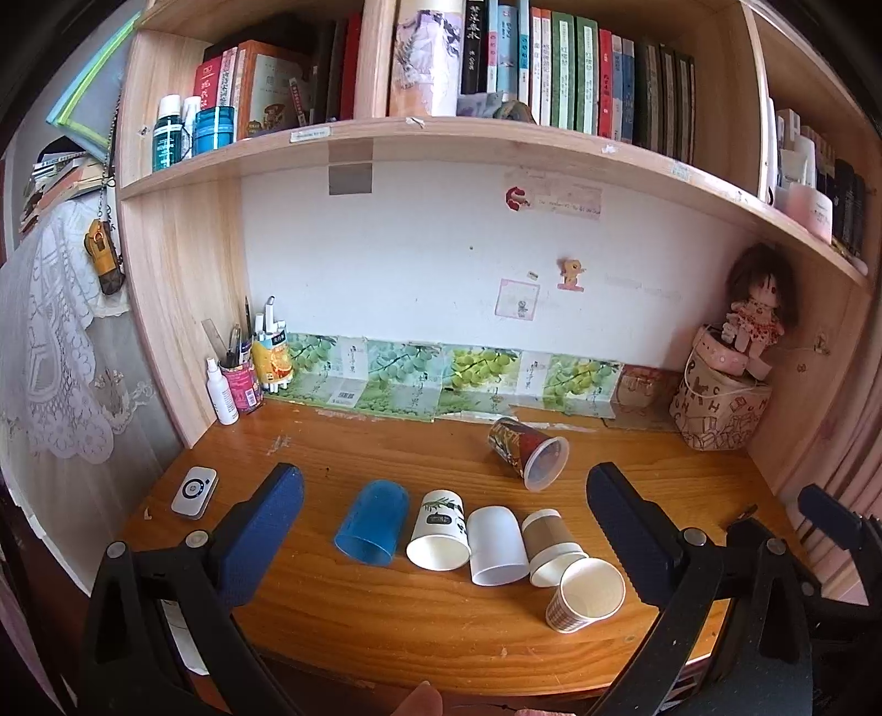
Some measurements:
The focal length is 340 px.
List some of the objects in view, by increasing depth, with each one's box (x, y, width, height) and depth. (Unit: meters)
white paper cup: [546, 557, 80, 76], 0.266 m
blue jar: [192, 106, 42, 50], 0.292 m
brown and white cup: [521, 509, 67, 78], 0.323 m
white paper cup: [467, 506, 62, 80], 0.323 m
white paper cup: [406, 490, 65, 81], 0.338 m
blue plastic cup: [334, 480, 75, 86], 0.339 m
white remote device: [171, 467, 47, 52], 0.372 m

